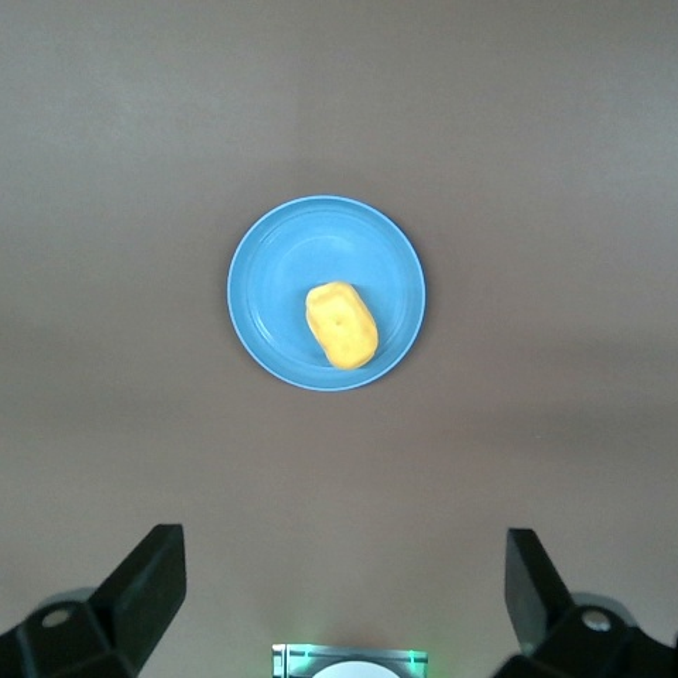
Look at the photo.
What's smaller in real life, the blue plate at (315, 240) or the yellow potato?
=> The yellow potato
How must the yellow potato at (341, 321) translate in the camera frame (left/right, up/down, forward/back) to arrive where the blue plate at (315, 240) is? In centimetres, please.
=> Left: 2.8cm / up: 8.3cm / forward: 2.6cm
